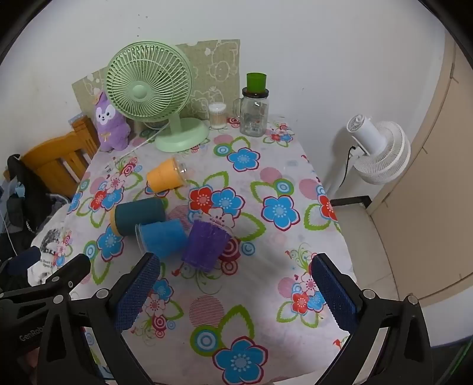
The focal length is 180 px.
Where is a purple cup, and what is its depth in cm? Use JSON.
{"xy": [205, 245], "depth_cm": 26.9}
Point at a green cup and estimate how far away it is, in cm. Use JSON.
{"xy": [257, 80], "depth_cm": 38.8}
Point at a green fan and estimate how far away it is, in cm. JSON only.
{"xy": [154, 88], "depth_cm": 29.5}
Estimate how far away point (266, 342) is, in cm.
22.4
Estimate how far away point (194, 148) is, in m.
0.49
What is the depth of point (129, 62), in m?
0.23
